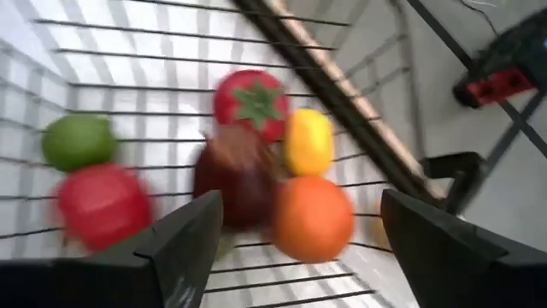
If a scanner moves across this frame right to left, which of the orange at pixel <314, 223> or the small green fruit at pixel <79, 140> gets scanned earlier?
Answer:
the orange
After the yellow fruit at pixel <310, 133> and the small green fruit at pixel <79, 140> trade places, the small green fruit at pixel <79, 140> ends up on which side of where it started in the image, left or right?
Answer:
right
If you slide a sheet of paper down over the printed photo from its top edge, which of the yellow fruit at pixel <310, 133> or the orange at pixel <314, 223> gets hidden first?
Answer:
the yellow fruit
